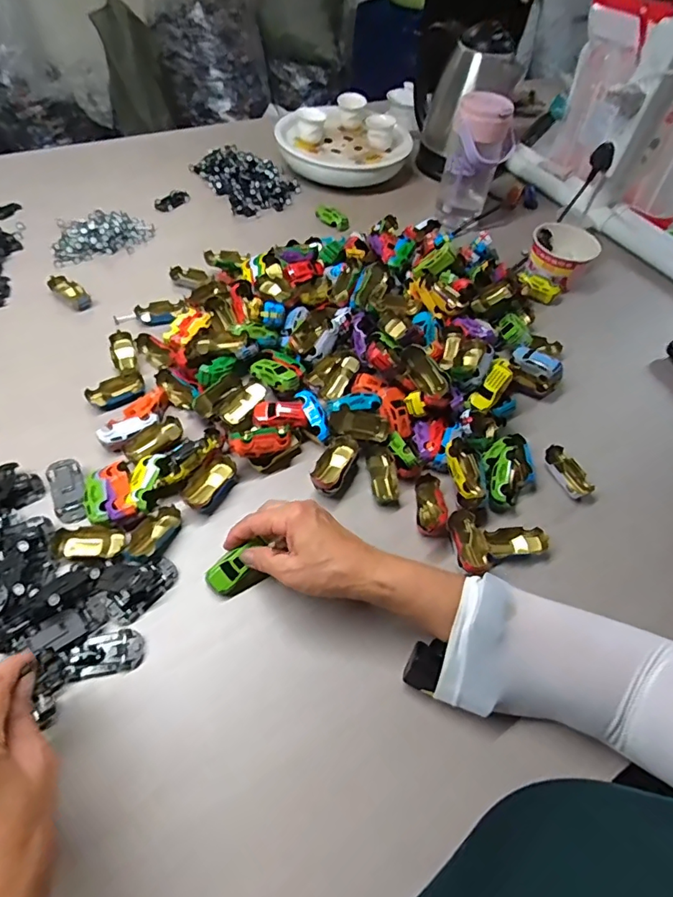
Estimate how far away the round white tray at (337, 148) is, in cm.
90.0
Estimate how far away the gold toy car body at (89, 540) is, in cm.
45.6
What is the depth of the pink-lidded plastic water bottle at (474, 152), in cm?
77.0
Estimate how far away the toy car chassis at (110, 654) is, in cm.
40.1
